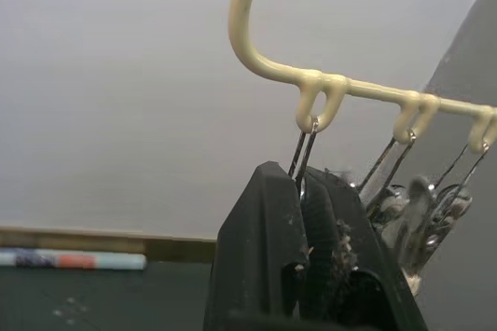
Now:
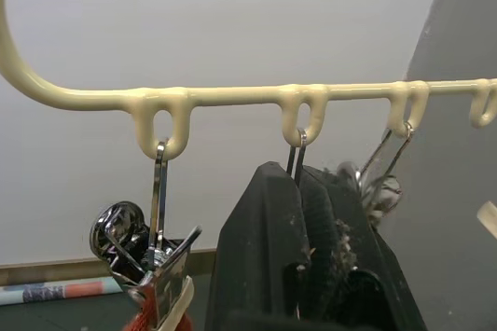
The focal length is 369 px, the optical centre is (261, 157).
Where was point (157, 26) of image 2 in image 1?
[191, 14]
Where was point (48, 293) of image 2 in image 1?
[39, 260]
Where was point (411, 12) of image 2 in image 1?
[435, 38]
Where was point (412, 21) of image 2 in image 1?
[435, 48]
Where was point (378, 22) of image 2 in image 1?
[402, 43]
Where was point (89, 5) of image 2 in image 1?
out of view
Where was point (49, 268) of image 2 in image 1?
[43, 236]
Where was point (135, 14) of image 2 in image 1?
out of view
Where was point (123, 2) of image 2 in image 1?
out of view
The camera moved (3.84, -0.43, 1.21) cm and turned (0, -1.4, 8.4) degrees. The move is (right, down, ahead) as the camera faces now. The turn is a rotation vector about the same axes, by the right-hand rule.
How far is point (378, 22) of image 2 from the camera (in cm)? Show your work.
In image 1: (402, 43)
Lens distortion: small
Corrected for the turn = (402, 43) rotated by (0, 1.4, -8.4) degrees = (394, 22)
Shift in x = 394 − 378 = 16 px
Pixels from centre = 394 − 261 = 133 px
Depth = (focal length × move right − pixels from centre × move ahead) ÷ shift = (369 × 3.84 − 133 × 1.21) ÷ 16 = (1416.96 − 160.93) ÷ 16 = 1256.03 ÷ 16 = 78.5 cm
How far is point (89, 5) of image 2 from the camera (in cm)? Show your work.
In image 1: out of view, so can't triangulate
Depth ≈ 58.9 cm
